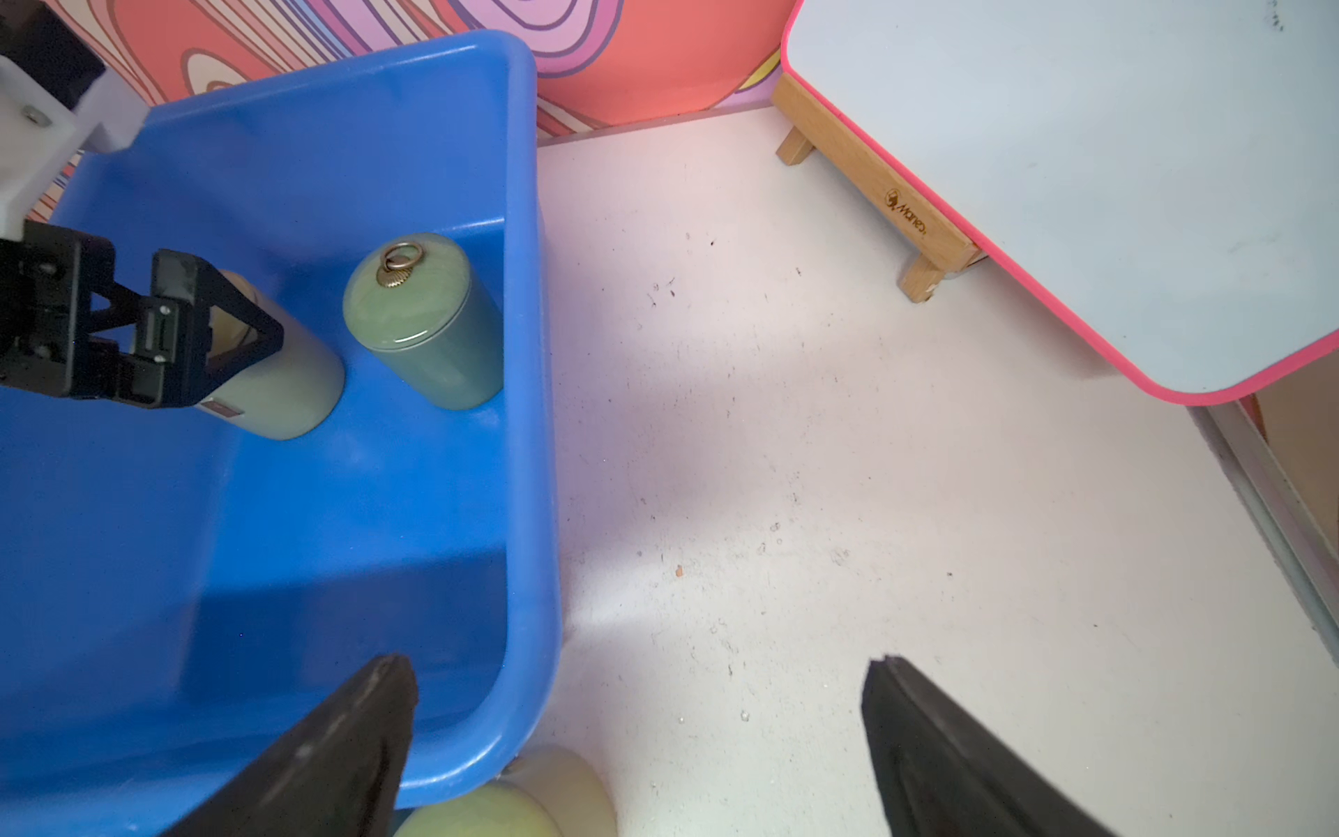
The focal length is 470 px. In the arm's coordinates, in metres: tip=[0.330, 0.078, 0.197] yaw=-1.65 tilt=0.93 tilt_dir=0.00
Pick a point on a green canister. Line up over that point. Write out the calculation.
Green canister: pixel (420, 312)
Where the gripper would land: (686, 676)
Offset right in the image: about -0.147 m
Offset up in the image: about 0.175 m
Image right, in the arm's axes = (cos(yaw), sin(yaw)) = (cos(-1.65), sin(-1.65)) = (-0.079, -0.997)
Image up, in the arm's axes = (-sin(yaw), cos(yaw)) = (0.997, -0.079)
Move = offset right * image right + offset up * image up = -0.147 * (-0.079, -0.997) + 0.175 * (0.997, -0.079) = (0.186, 0.133) m
New position = tip + move = (0.330, 0.078) + (0.186, 0.133) = (0.516, 0.211) m
Distance to move = sqrt(0.186^2 + 0.133^2) = 0.229 m
Lined up already (within 0.02 m)? 0.229 >= 0.02, so no
